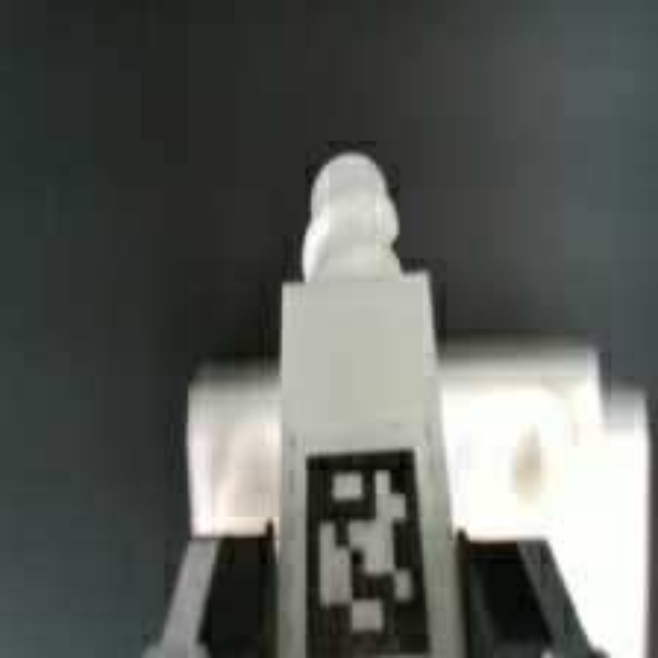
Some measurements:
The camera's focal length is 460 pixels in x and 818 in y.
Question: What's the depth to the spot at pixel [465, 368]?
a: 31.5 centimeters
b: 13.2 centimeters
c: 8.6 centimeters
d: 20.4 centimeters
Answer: d

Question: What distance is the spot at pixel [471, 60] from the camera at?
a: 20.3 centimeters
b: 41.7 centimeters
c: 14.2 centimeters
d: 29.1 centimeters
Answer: a

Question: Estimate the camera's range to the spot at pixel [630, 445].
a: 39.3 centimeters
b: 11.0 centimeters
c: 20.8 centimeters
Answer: c

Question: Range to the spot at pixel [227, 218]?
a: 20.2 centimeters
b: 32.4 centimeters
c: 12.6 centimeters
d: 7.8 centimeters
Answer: a

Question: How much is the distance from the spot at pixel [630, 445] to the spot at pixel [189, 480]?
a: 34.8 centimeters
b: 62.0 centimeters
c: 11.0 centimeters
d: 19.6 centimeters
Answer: d

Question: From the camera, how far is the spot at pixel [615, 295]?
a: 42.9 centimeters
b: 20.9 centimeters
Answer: b

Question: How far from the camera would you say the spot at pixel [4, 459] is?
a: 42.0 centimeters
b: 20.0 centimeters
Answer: b

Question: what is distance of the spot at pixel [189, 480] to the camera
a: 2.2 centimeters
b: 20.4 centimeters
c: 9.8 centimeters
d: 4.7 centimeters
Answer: b

